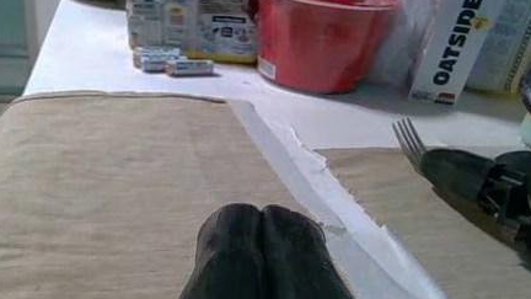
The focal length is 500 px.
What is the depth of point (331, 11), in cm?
42.5
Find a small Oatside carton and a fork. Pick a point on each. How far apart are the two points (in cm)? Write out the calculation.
Small Oatside carton: at (470, 0), depth ≈ 42.2 cm
Fork: at (409, 139), depth ≈ 39.3 cm
Difference in the image plane ≈ 13.7 cm
Depth difference = 42.2 - 39.3 = 2.9 cm
Total distance = √(difference in the image plane² + depth difference²) = √(13.7² + 2.9²) = 14.0 cm
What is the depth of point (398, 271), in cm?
24.9
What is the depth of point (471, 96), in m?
0.51
